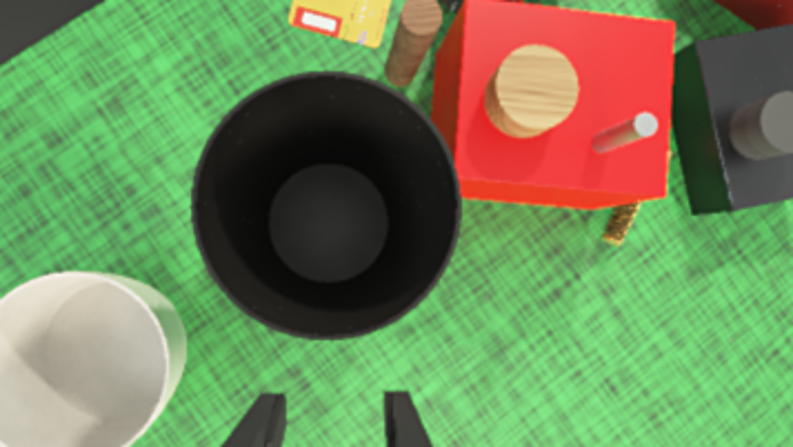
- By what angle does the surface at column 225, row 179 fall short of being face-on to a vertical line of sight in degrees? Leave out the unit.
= 87
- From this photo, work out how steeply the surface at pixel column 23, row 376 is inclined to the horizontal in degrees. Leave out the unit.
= 82
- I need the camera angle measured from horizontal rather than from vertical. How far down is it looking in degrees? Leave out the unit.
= 82
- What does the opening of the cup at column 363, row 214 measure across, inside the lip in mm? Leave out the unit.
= 89
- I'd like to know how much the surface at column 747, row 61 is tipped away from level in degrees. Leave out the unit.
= 0
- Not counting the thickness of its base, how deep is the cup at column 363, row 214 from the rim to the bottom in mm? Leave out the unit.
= 112
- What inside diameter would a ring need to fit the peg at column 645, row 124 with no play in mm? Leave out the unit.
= 9
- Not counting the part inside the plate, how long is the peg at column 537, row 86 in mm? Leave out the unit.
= 18
